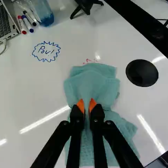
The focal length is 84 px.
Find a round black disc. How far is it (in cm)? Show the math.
Location: (142, 72)
Endpoints: (125, 73), (158, 73)
Apparent size = 158 - 125 = 33 px
Physical size ≈ 9.2 cm
Depth = focal length × physical size / apparent size = 84 × 9.2 / 33 = 23.4 cm
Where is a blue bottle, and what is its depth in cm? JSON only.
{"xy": [42, 13], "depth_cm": 30.4}
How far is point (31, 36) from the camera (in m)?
0.34
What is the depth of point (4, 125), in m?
0.24
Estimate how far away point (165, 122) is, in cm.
20.2
